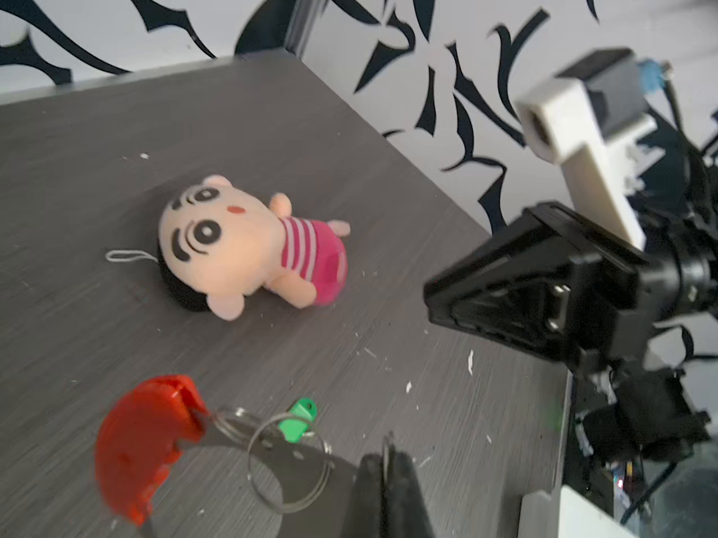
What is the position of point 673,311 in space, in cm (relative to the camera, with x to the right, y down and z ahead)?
(17.4, 2.2, 19.7)

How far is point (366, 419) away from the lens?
38.7 cm

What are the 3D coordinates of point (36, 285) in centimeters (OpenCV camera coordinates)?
(-26.3, 1.2, 32.7)

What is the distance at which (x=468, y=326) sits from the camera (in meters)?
0.214

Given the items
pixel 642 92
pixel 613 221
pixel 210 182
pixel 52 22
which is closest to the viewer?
pixel 642 92

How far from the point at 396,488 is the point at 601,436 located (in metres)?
0.517

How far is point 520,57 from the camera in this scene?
0.598 m

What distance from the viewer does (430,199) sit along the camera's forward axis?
0.670 meters

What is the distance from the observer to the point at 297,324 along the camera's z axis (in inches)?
16.21

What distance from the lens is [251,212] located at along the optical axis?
350 millimetres

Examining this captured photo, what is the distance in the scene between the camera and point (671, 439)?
391 millimetres

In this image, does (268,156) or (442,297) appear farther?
(268,156)

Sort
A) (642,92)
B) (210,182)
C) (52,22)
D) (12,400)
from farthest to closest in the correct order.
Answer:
(52,22) > (210,182) > (12,400) > (642,92)

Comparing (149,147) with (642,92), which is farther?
(149,147)

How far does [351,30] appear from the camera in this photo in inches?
28.16

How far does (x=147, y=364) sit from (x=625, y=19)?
0.715m

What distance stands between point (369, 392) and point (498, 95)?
52.5 centimetres

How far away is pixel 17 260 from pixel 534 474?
0.556m

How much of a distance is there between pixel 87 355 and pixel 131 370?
0.032 metres

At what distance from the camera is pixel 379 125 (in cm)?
78.2

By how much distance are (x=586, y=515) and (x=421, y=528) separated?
410mm

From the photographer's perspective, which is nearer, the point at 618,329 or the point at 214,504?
the point at 618,329

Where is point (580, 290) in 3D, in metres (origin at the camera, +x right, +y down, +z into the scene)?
(0.114, 0.010, 0.187)
